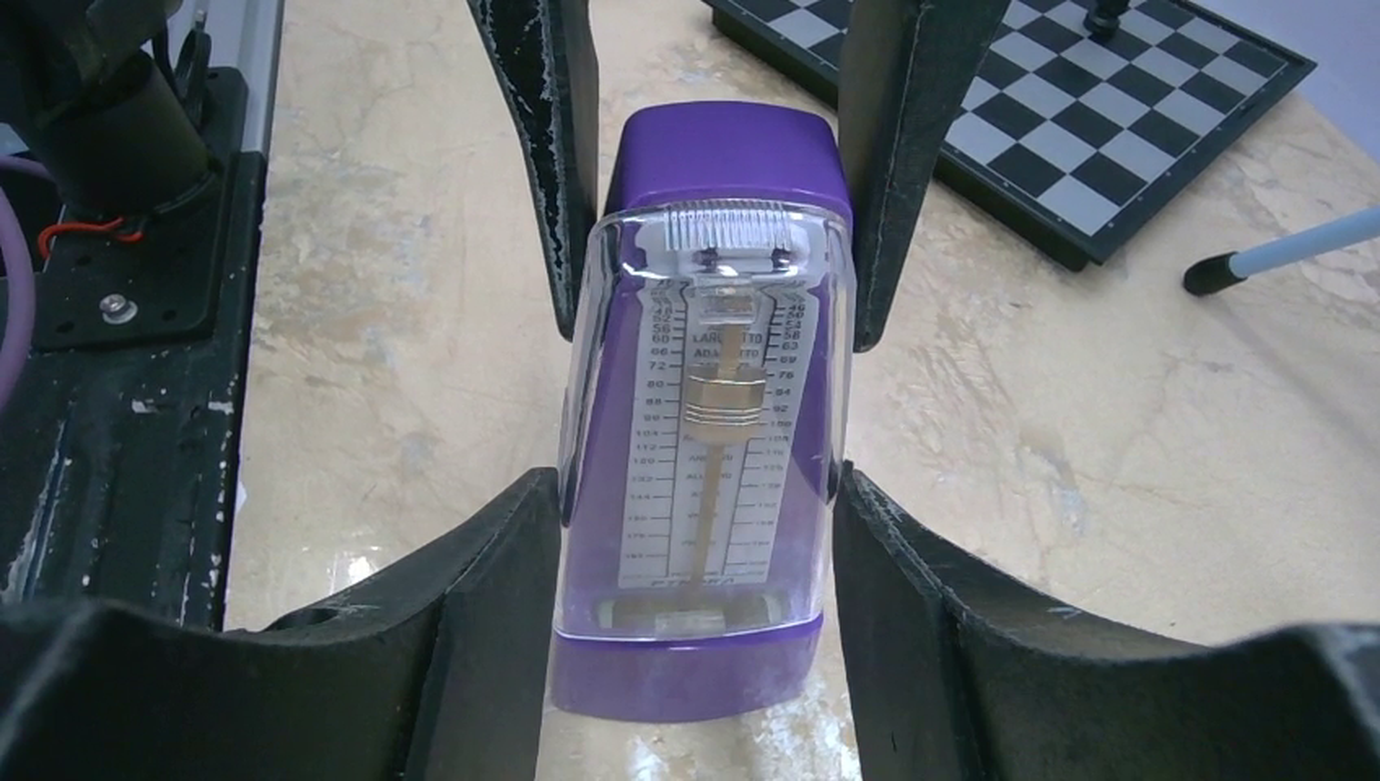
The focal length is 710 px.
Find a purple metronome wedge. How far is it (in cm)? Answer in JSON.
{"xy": [707, 394], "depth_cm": 12.3}
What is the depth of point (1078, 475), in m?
0.322
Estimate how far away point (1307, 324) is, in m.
0.389
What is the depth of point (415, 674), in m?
0.068
